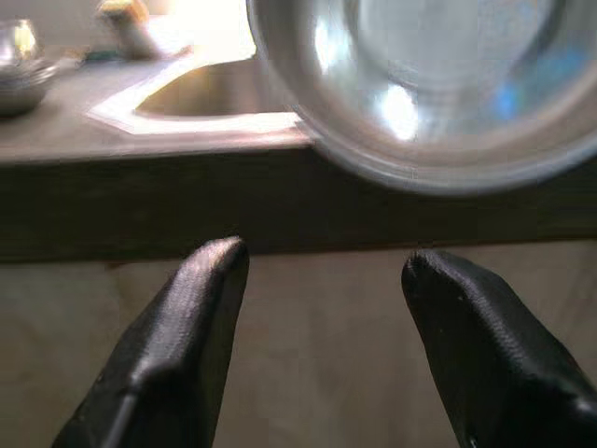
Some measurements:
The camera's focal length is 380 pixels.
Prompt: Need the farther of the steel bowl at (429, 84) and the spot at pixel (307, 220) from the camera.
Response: The spot at pixel (307, 220).

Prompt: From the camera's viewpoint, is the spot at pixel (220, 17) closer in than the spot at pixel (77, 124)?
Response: No.

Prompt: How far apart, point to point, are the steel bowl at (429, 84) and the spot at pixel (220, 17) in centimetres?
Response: 61.5 cm.

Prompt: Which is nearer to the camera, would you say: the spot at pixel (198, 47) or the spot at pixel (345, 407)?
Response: The spot at pixel (345, 407).

